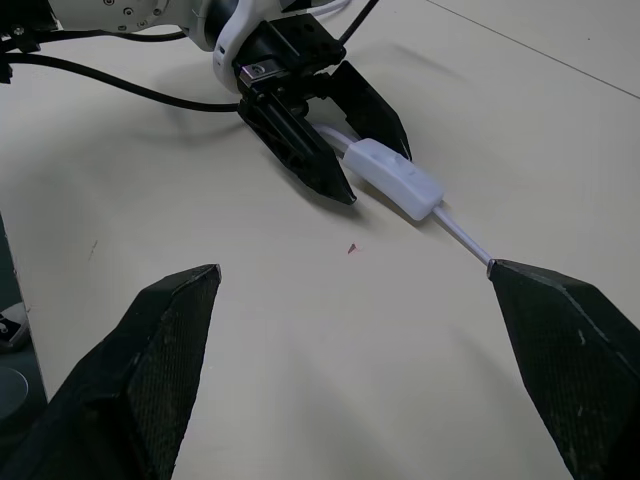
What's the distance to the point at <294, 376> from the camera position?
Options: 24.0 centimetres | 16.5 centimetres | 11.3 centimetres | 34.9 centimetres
16.5 centimetres
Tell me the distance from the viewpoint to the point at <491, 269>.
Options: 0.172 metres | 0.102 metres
0.102 metres
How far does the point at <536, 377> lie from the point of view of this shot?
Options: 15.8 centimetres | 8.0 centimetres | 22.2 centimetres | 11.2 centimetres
8.0 centimetres
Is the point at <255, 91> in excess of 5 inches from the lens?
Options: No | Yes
Yes
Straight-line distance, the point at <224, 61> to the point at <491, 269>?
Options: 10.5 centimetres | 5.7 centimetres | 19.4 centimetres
19.4 centimetres
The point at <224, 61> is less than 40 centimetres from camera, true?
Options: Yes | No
Yes
